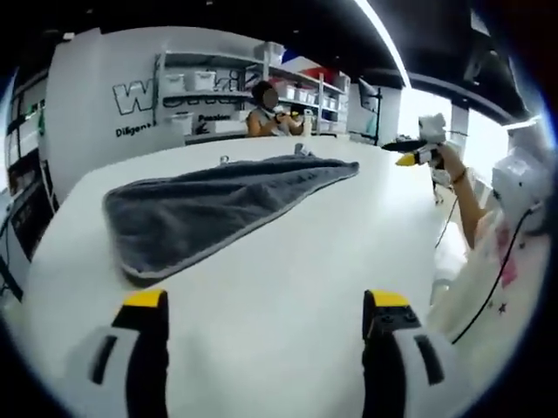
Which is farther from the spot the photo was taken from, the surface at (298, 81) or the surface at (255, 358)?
the surface at (298, 81)
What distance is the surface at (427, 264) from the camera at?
20.0 centimetres
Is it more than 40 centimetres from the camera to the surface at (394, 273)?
no
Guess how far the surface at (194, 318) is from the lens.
13.6 centimetres
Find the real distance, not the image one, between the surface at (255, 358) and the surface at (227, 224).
18.7 centimetres
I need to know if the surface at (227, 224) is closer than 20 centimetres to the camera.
no
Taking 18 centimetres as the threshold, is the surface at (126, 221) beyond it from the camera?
yes
